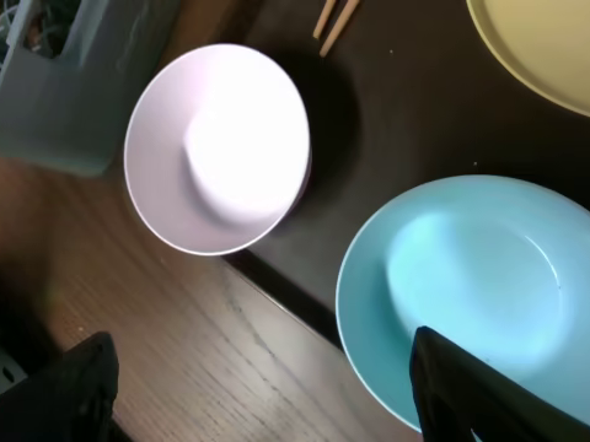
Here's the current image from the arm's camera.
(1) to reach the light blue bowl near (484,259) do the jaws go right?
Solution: yes
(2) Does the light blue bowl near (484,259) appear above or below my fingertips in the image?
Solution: In the image, the light blue bowl near (484,259) is above the fingertips.
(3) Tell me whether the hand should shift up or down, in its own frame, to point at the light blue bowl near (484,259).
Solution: Move down.
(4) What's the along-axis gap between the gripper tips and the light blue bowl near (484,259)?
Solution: 10.7 centimetres ahead.
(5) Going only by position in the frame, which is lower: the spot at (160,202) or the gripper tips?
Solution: The gripper tips are lower in the frame.
